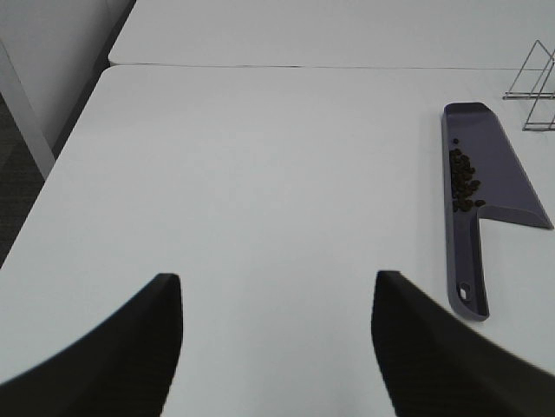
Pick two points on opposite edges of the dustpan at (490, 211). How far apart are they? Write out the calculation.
Actual size ≈ 12.1 cm
Opposite edges: (445, 213), (544, 209)
Size in pixels = sqrt((544 - 445)^2 + (213 - 209)^2) = 99 px
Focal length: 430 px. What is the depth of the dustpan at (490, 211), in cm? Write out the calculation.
Distance from the camera = focal length * actual size / size in pixels = 430 * 12.1 / 99 = 52.6 cm
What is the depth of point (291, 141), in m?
0.587
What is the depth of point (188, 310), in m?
0.414
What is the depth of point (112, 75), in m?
0.686
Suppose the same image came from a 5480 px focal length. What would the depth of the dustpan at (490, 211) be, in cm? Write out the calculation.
Distance from the camera = focal length * actual size / size in pixels = 5480 * 12.1 / 99 = 669.8 cm
